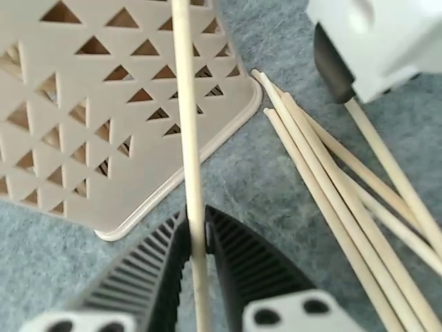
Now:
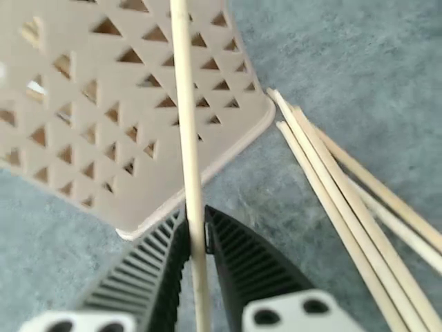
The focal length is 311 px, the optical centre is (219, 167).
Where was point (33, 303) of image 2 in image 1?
[9, 308]
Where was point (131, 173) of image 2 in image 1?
[106, 174]
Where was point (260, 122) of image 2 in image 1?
[245, 108]
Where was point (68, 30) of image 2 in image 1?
[13, 16]
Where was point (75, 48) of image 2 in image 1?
[24, 38]
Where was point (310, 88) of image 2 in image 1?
[299, 68]
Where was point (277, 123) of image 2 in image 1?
[265, 109]
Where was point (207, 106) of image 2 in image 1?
hidden
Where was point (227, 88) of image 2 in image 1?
[209, 75]
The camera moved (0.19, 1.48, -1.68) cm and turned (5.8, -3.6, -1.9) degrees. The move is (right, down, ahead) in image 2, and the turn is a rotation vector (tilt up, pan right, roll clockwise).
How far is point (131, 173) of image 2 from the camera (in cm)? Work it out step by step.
Match in image 1: (106, 174)
Lens distortion: small
With the camera's turn undone = (106, 174) rotated by (-5.8, 3.6, 1.9) degrees = (126, 202)
Shift in y = 202 - 173 = 29 px
Pixels from centre = 202 - 167 = 35 px
Depth = (focal length * move down - pixels from centre * move ahead) / shift = (311 * 1.48 - 35 * (-1.68)) / 29 = (460.28 - (-58.8)) / 29 = 519.08 / 29 = 17.9 cm
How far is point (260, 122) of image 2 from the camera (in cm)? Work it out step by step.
Match in image 1: (245, 108)
Lens distortion: small
With the camera's turn undone = (245, 108) rotated by (-5.8, 3.6, 1.9) degrees = (266, 141)
Shift in y = 141 - 122 = 19 px
Pixels from centre = 141 - 167 = -26 px
Depth = (focal length * move down - pixels from centre * move ahead) / shift = (311 * 1.48 - (-26) * (-1.68)) / 19 = (460.28 - 43.68) / 19 = 416.6 / 19 = 21.9 cm
